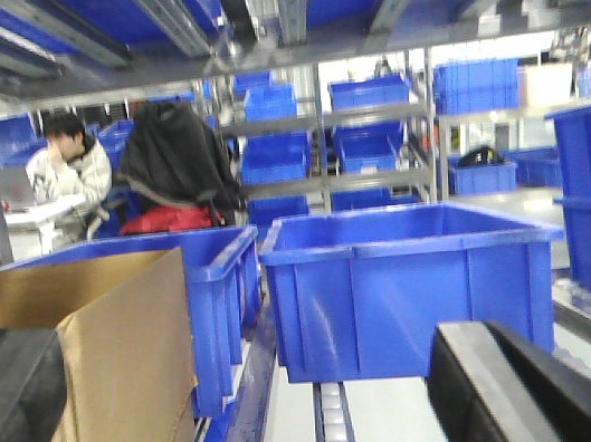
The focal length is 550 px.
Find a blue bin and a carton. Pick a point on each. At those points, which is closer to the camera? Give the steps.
Blue bin: pixel (364, 281), depth ≈ 68.1 cm
Carton: pixel (116, 309), depth ≈ 37.8 cm
Depths: 37.8 < 68.1
Closer: carton
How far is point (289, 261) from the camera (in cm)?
68.5
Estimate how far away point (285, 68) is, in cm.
103.6
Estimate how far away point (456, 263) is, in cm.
66.4
